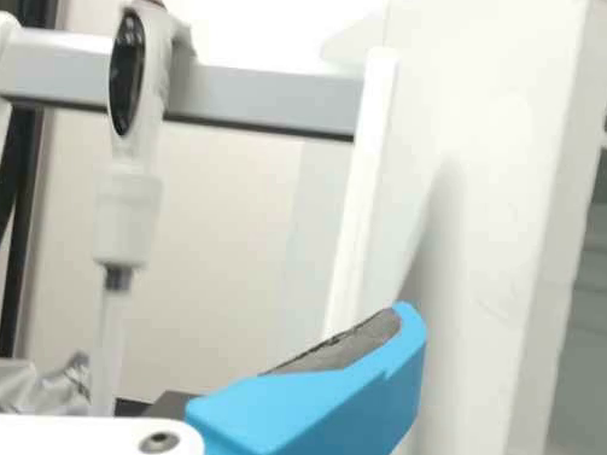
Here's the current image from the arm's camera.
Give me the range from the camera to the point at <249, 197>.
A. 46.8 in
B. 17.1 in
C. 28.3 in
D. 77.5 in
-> A. 46.8 in
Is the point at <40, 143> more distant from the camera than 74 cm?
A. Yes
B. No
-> A. Yes
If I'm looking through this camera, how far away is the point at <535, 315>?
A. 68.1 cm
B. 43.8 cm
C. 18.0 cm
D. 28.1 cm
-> D. 28.1 cm
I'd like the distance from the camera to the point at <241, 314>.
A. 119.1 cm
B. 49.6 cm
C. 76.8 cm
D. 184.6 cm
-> A. 119.1 cm
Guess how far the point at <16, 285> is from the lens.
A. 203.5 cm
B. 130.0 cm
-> B. 130.0 cm
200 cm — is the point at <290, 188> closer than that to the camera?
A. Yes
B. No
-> A. Yes
